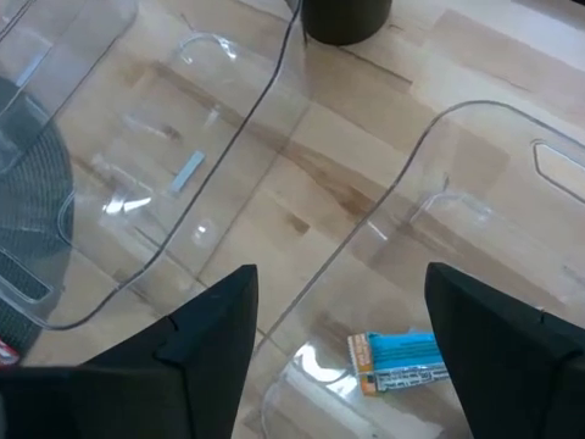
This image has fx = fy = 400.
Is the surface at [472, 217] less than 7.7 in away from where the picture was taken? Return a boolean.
False

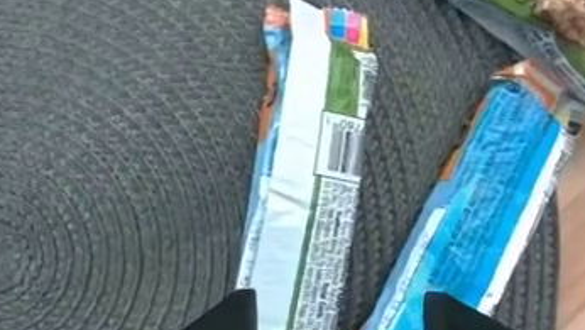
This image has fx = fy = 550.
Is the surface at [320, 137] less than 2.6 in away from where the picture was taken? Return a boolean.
False

